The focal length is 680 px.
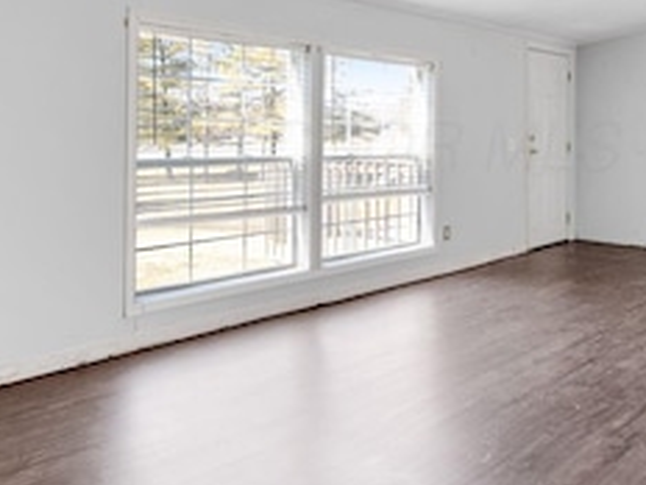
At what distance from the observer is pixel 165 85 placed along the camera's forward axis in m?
3.97

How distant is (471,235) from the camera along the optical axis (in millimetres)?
5949

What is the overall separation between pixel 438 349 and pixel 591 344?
0.87 m

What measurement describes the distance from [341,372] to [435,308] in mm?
1354

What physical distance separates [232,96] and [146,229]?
947 millimetres

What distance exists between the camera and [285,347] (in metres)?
3.98

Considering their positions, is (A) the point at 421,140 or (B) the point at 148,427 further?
(A) the point at 421,140

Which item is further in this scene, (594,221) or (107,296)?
(594,221)

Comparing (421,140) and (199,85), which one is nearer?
(199,85)

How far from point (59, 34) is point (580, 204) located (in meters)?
5.58

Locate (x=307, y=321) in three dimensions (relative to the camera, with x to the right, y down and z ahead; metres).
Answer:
(-0.04, 0.46, 4.48)

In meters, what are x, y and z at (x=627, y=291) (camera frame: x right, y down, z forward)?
(2.32, 0.36, 4.93)

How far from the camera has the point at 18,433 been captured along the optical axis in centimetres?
304

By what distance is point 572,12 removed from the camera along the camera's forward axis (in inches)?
214

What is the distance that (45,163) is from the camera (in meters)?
3.57

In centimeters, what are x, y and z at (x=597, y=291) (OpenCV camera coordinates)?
(209, 36, 496)

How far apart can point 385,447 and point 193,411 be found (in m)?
0.90

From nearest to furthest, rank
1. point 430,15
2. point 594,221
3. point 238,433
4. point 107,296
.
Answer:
point 238,433, point 107,296, point 430,15, point 594,221

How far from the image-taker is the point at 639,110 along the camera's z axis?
21.2ft

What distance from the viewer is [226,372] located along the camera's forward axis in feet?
11.9

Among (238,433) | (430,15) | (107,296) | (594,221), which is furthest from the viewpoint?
(594,221)

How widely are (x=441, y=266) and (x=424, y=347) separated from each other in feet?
6.42

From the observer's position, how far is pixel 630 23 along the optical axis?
5991 millimetres
